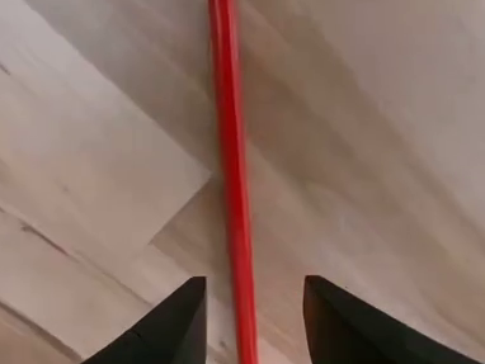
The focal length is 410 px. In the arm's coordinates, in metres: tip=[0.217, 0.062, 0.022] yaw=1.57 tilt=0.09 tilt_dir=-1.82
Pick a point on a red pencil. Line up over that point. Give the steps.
Red pencil: pixel (232, 171)
Where the gripper would land: (261, 247)
Error right in the picture: about -0.010 m
Error up in the picture: about 0.025 m
Picture right, in the arm's axes = (cos(yaw), sin(yaw)) = (cos(1.57), sin(1.57)) = (0.001, 1.000)
Picture up, in the arm's axes = (-sin(yaw), cos(yaw)) = (-1.000, 0.001)
Move = error right * picture right + error up * picture up = -0.010 * (0.001, 1.000) + 0.025 * (-1.000, 0.001) = (-0.025, -0.010) m
Target = tip + move = (0.217, 0.062) + (-0.025, -0.010) = (0.192, 0.052) m
Distance to move = sqrt((-0.025)^2 + (-0.010)^2) = 0.027 m
Lined up already (within 0.02 m)? 0.027 >= 0.02, so no
